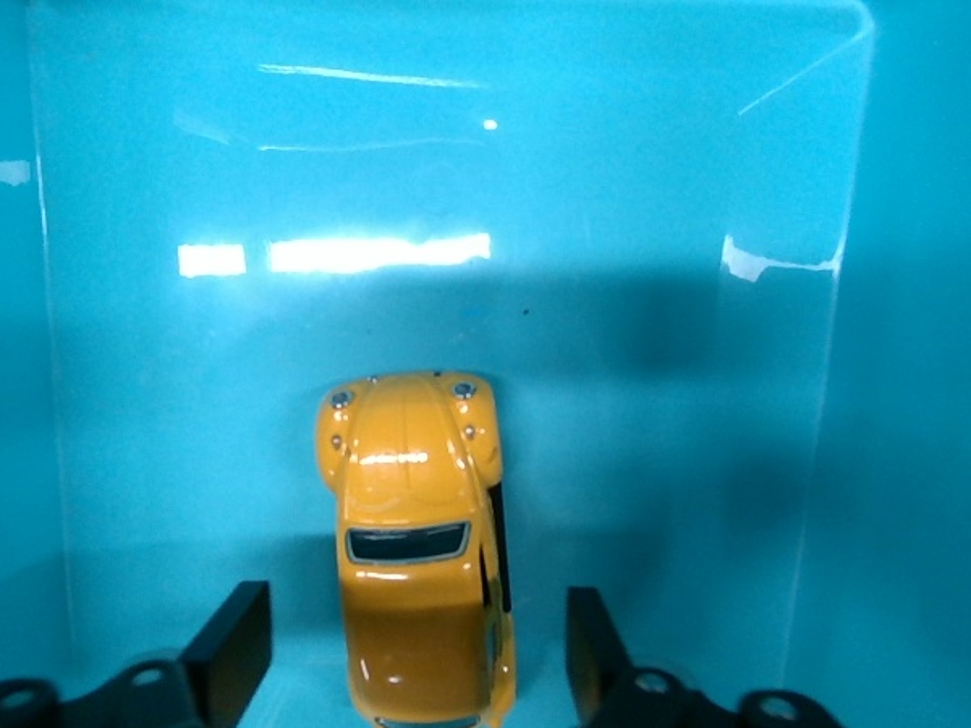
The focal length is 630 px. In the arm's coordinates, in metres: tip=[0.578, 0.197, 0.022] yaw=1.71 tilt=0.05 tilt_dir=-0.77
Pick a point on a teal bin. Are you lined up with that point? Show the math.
Teal bin: at (674, 217)
Going straight down, the gripper lands at: (418, 632)
Error right in the picture ~ 0.070 m
Error up in the picture ~ 0.108 m
Picture right, in the arm's axes = (cos(yaw), sin(yaw)) = (cos(1.71), sin(1.71)) = (-0.139, 0.990)
Picture up, in the arm's axes = (-sin(yaw), cos(yaw)) = (-0.990, -0.139)
Move = error right * picture right + error up * picture up = 0.070 * (-0.139, 0.990) + 0.108 * (-0.990, -0.139) = (-0.117, 0.054) m
Target = tip + move = (0.578, 0.197) + (-0.117, 0.054) = (0.461, 0.251) m
Length of the move = sqrt((-0.117)**2 + 0.054**2) = 0.129 m
Lined up (within 0.02 m)? 0.129 >= 0.02, so no
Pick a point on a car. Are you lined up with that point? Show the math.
Car: at (408, 444)
Going straight down, the gripper lands at: (418, 632)
Error right in the picture ~ -0.001 m
Error up in the picture ~ 0.051 m
Picture right, in the arm's axes = (cos(yaw), sin(yaw)) = (cos(1.71), sin(1.71)) = (-0.139, 0.990)
Picture up, in the arm's axes = (-sin(yaw), cos(yaw)) = (-0.990, -0.139)
Move = error right * picture right + error up * picture up = -0.001 * (-0.139, 0.990) + 0.051 * (-0.990, -0.139) = (-0.050, -0.008) m
Target = tip + move = (0.578, 0.197) + (-0.050, -0.008) = (0.528, 0.189) m
Length of the move = sqrt((-0.050)**2 + (-0.008)**2) = 0.051 m
Lined up (within 0.02 m)? 0.051 >= 0.02, so no
